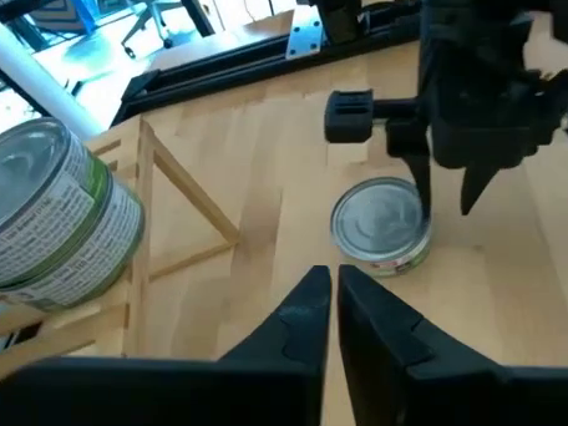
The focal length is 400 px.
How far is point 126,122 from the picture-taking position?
310mm

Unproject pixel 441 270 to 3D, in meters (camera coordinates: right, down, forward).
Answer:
(0.127, 0.047, 0.322)

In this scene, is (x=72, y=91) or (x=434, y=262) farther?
(x=72, y=91)

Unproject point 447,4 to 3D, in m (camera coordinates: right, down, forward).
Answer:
(0.087, -0.111, 0.210)

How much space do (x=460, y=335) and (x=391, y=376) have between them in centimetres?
26.1

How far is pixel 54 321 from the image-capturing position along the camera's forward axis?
212mm

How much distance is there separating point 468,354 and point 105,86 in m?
3.17

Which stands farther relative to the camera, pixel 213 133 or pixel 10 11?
pixel 10 11

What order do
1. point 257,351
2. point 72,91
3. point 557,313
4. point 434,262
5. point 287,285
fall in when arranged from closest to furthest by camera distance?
point 257,351
point 557,313
point 434,262
point 287,285
point 72,91

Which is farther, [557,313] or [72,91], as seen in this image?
[72,91]

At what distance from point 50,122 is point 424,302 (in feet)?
0.91

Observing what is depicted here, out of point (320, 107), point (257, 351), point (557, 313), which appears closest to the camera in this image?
point (257, 351)

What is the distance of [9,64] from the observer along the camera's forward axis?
1.68 metres

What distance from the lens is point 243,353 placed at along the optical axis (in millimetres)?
62

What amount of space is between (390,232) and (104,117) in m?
2.63

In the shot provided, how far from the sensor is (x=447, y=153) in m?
0.21

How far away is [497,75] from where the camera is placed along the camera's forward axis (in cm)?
20.0

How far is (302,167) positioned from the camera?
45.0 centimetres

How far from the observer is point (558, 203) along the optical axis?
1.038ft

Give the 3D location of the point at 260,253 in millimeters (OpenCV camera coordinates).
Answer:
(-23, 40, 403)

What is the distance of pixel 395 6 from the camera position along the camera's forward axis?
523 millimetres

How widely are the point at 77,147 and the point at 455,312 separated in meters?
0.27

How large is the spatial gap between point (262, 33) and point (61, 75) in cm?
318.8
